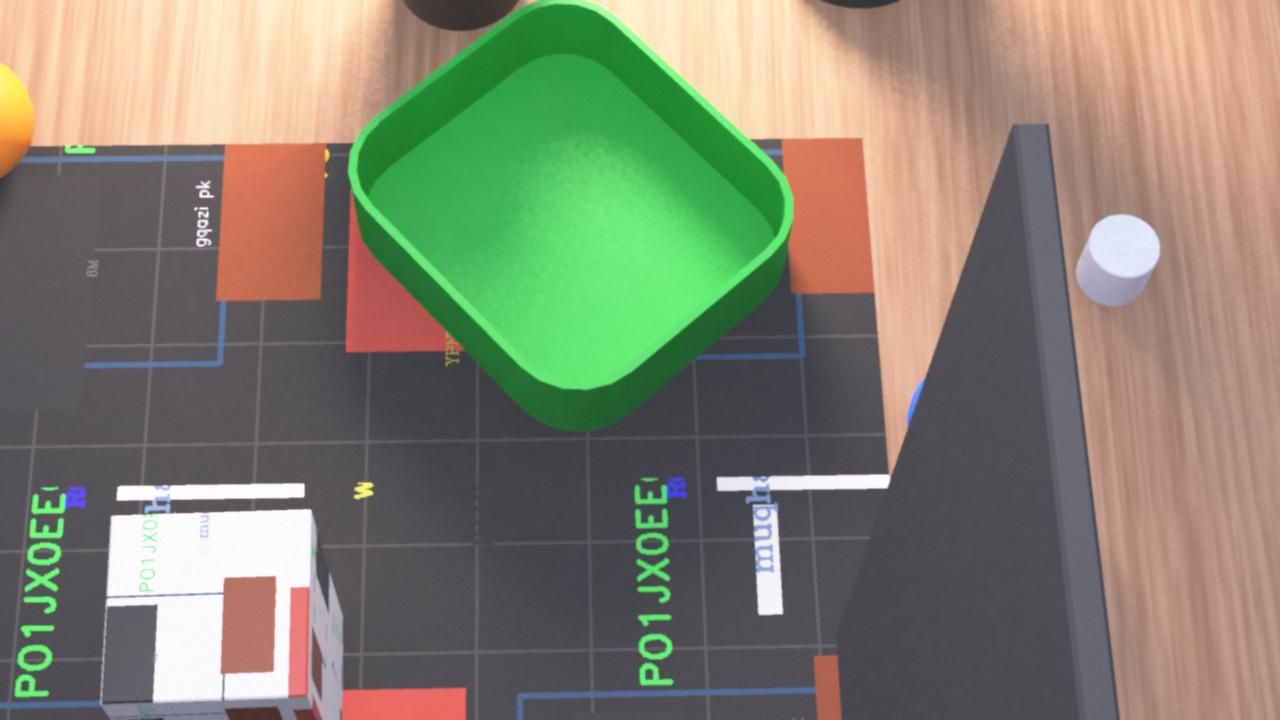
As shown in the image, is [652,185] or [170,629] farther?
[652,185]

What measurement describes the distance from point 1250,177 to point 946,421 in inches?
20.50

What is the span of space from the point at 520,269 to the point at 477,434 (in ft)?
0.27

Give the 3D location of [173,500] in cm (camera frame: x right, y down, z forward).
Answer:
(-20.2, 6.1, 96.9)

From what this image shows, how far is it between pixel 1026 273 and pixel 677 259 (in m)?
0.54

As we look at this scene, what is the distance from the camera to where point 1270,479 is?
98.7 cm

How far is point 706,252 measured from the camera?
3.357 feet

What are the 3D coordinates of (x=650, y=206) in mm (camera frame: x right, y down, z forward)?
(5, -71, 1033)

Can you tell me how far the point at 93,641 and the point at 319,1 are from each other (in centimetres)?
33.1

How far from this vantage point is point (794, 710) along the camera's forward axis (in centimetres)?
93.7

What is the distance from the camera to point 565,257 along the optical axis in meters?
1.02

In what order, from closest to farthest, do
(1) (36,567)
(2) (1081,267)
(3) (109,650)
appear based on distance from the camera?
1. (3) (109,650)
2. (1) (36,567)
3. (2) (1081,267)

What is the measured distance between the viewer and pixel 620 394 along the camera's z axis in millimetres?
965

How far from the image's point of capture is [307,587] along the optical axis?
81.9 cm

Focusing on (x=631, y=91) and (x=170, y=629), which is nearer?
(x=170, y=629)

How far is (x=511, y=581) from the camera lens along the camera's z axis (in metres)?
0.96

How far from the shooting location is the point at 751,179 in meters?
1.02
